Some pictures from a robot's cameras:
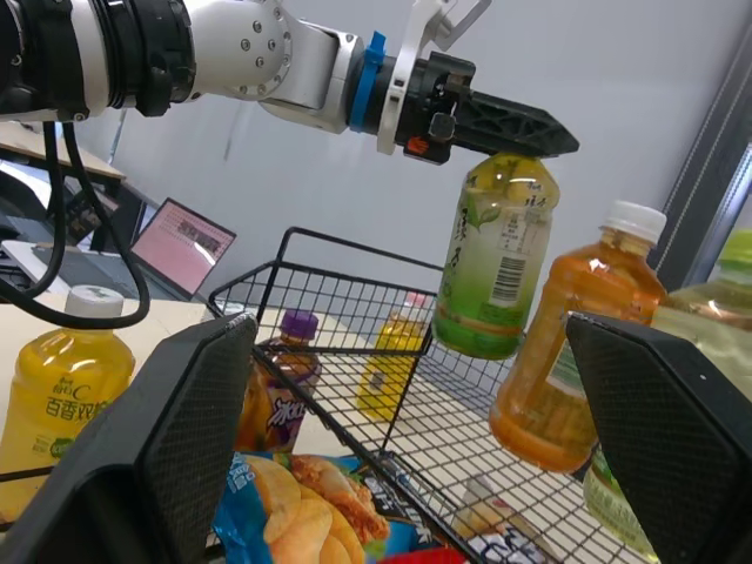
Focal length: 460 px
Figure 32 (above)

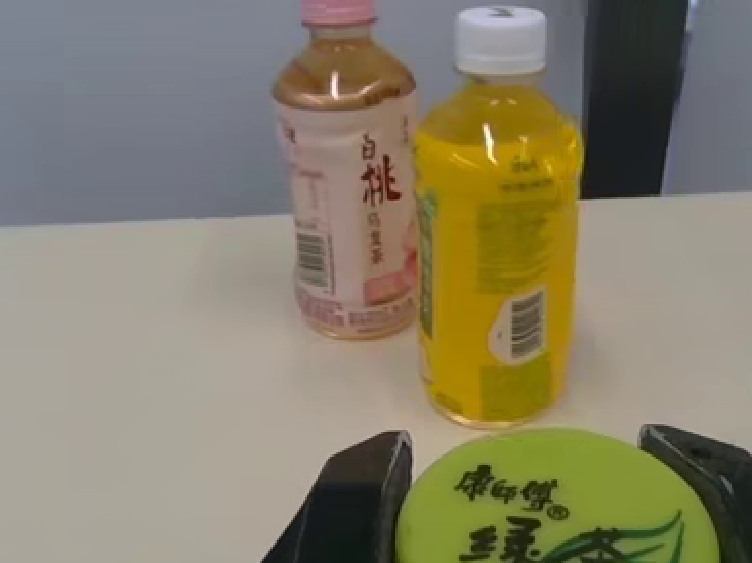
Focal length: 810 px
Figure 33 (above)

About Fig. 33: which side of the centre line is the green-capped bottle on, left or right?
Right.
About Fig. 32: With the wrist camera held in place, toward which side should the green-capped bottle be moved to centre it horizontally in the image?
Left.
